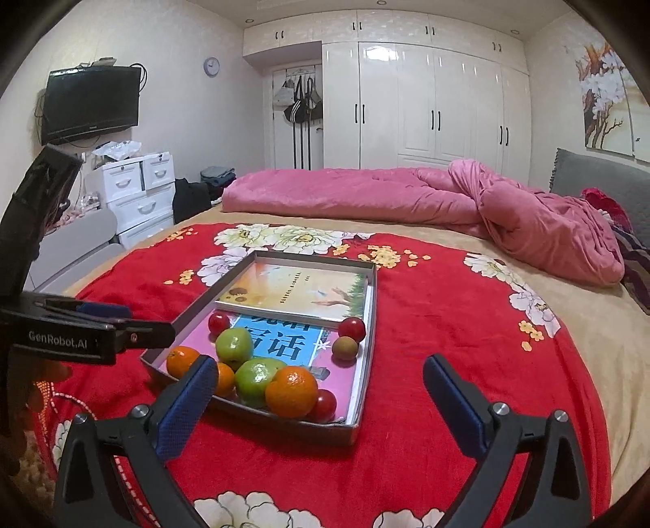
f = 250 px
### From this vantage point, how far off is the rumpled pink duvet at (407, 200)?
72.5 centimetres

### Could you check which is nearer to the camera, the point at (262, 408) or the point at (139, 157)?
the point at (262, 408)

### As seen in the photo, which lies farther from the camera: the point at (302, 159) or the point at (334, 402)?
the point at (302, 159)

### Next: the point at (152, 206) or the point at (229, 210), which is closer to the camera?
the point at (229, 210)

### the depth at the point at (227, 173)?
209.8 centimetres

### What's the 3D distance the rumpled pink duvet at (407, 200) to the point at (229, 210)?
64.1 centimetres

